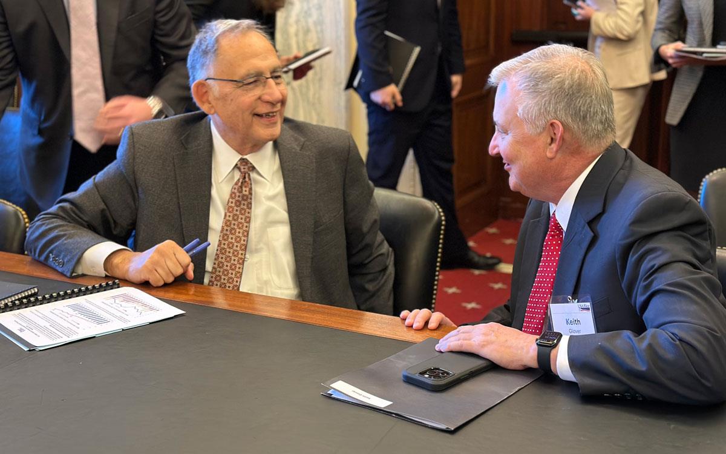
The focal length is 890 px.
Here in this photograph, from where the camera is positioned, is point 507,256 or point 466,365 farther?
point 507,256

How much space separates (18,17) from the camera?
296 cm

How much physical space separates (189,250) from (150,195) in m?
0.28

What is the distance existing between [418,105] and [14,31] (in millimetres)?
2077

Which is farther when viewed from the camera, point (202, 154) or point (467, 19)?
point (467, 19)

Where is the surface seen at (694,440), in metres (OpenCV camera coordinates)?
(0.50, 0.32, 1.33)

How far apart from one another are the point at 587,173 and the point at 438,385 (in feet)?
2.04

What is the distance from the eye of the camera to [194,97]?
255 cm

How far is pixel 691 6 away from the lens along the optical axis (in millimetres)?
4016

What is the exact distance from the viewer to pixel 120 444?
1.37 m

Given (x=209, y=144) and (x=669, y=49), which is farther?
(x=669, y=49)

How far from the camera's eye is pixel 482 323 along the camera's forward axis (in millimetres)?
1943

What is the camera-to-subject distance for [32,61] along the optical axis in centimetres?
306

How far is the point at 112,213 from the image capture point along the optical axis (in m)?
2.50

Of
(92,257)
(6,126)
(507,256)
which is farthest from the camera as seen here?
(507,256)

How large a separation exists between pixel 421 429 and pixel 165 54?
85.7 inches

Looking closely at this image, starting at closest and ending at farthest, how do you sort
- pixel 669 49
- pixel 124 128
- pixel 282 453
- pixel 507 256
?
pixel 282 453
pixel 124 128
pixel 669 49
pixel 507 256

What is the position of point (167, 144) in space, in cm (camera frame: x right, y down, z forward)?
(-56, -24, 253)

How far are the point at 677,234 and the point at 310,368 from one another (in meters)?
0.72

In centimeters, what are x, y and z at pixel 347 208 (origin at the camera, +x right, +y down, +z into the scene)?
(-4, -5, 255)

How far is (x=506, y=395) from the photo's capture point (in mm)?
1497

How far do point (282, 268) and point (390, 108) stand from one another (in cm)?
202

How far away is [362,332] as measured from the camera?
72.0 inches
